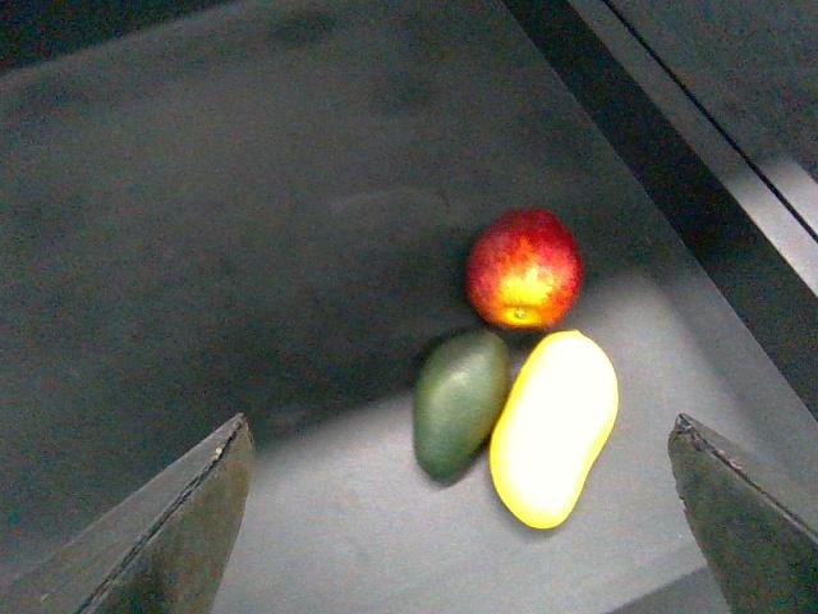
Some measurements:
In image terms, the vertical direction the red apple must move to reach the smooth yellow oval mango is down.
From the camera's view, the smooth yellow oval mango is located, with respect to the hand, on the right.
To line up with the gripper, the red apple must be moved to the left in this image.
